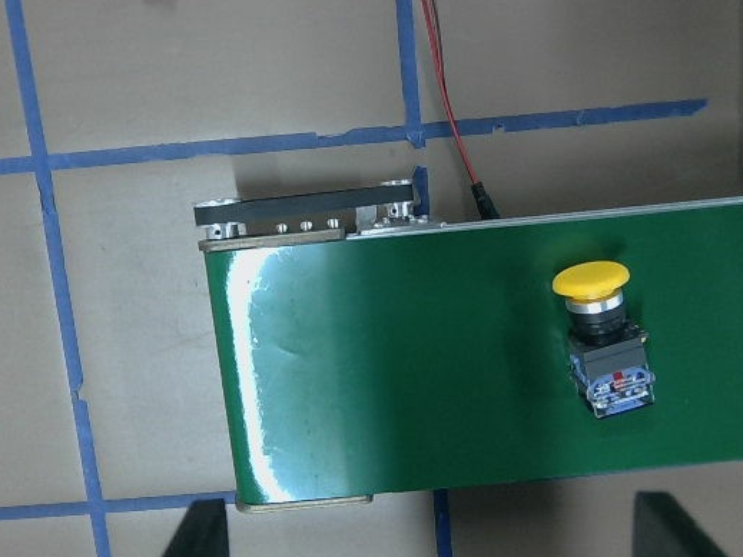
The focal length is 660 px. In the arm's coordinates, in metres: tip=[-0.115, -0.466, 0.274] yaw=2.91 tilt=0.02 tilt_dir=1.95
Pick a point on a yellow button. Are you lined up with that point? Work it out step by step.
Yellow button: at (587, 282)
Spot straight below the gripper: (393, 326)
Gap right in the image ≈ 0.100 m
Gap up in the image ≈ 0.025 m
Image right, in the arm's axes = (cos(yaw), sin(yaw)) = (cos(2.91), sin(2.91)) = (-0.973, 0.230)
Image up, in the arm's axes = (-sin(yaw), cos(yaw)) = (-0.230, -0.973)
Move = gap right × image right + gap up × image up = 0.100 × (-0.973, 0.230) + 0.025 × (-0.230, -0.973) = (-0.103, -0.001) m
Target = tip + move = (-0.115, -0.466) + (-0.103, -0.001) = (-0.218, -0.467) m
Distance to move = √((-0.103)² + (-0.001)²) = 0.103 m
Lined up (within 0.02 m)? 0.103 ≥ 0.02, so no
